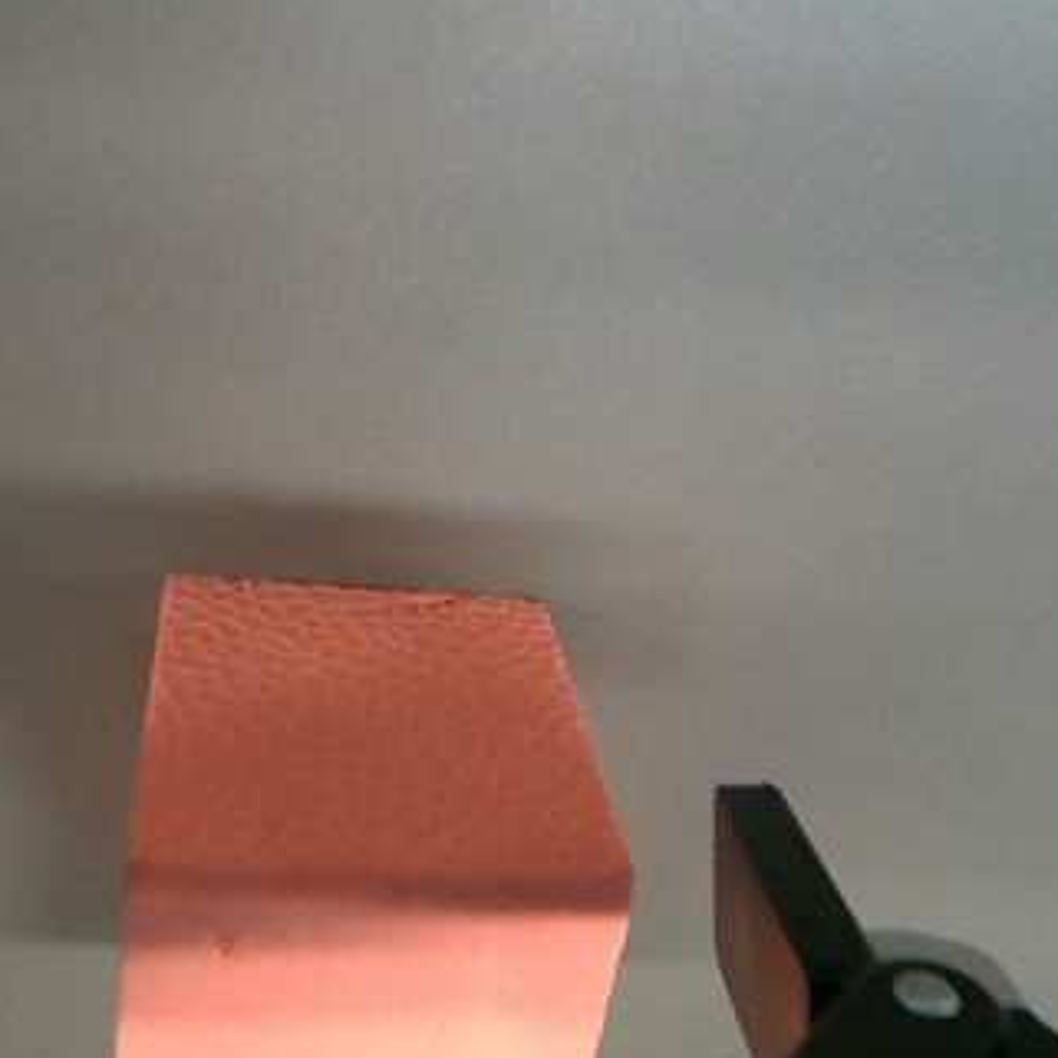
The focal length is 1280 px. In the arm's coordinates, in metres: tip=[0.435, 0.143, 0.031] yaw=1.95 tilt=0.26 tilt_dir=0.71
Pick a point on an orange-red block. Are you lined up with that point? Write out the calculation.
Orange-red block: at (377, 878)
Where the gripper would land: (341, 805)
Offset right in the image ≈ 0.004 m
Offset up in the image ≈ 0.007 m, after correcting for the viewing angle (in raw pixels, the point is below the landing spot)
Image right, in the arm's axes = (cos(yaw), sin(yaw)) = (cos(1.95), sin(1.95)) = (-0.370, 0.929)
Image up, in the arm's axes = (-sin(yaw), cos(yaw)) = (-0.929, -0.370)
Move = offset right × image right + offset up × image up = 0.004 × (-0.370, 0.929) + 0.007 × (-0.929, -0.370) = (-0.008, 0.001) m
Target = tip + move = (0.435, 0.143) + (-0.008, 0.001) = (0.427, 0.144) m
Distance to move = √((-0.008)² + 0.001²) = 0.008 m
Lined up (within 0.02 m)? 0.008 < 0.02, so yes
